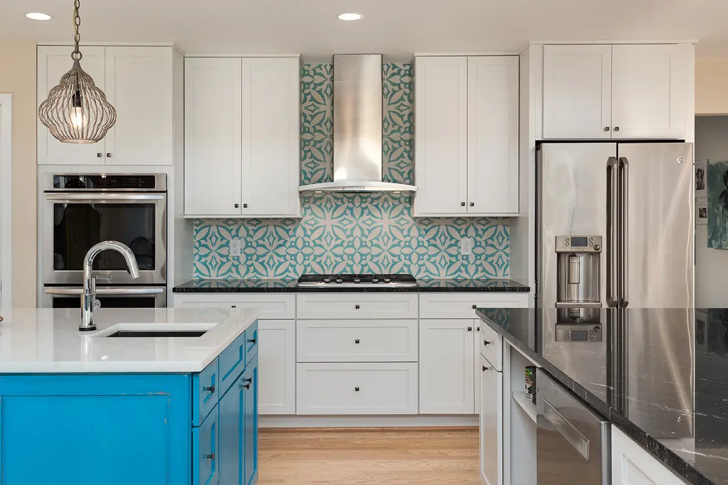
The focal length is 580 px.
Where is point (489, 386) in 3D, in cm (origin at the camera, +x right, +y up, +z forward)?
(53, -62, 247)

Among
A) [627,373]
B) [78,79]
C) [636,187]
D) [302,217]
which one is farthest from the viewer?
[302,217]

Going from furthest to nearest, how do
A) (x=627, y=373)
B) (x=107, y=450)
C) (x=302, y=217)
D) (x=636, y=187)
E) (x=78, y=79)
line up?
(x=302, y=217)
(x=636, y=187)
(x=78, y=79)
(x=107, y=450)
(x=627, y=373)

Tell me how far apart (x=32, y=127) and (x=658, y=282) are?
13.2 feet

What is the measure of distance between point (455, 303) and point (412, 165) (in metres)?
1.14

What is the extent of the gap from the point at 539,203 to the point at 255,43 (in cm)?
208

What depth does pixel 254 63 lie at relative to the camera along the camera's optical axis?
12.9 ft

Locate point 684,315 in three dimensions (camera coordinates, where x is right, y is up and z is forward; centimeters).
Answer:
(136, -31, 246)

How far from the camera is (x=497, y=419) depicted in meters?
2.31

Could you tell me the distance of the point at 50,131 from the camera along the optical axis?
7.55ft

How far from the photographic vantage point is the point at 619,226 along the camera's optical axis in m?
3.54

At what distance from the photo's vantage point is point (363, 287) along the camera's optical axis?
3699 mm

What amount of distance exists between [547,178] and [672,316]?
4.51 ft

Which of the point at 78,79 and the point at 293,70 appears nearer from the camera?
the point at 78,79

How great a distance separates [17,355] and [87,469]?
40 centimetres

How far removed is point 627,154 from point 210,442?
116 inches

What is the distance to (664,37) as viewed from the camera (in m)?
3.63

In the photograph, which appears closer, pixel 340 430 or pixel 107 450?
pixel 107 450

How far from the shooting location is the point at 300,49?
3.87 metres

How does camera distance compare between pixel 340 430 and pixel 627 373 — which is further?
pixel 340 430

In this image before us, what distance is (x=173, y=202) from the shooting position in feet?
12.2

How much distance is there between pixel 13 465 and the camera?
170 centimetres

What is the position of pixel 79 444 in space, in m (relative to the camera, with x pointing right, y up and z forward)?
(-0.84, -0.60, 1.71)
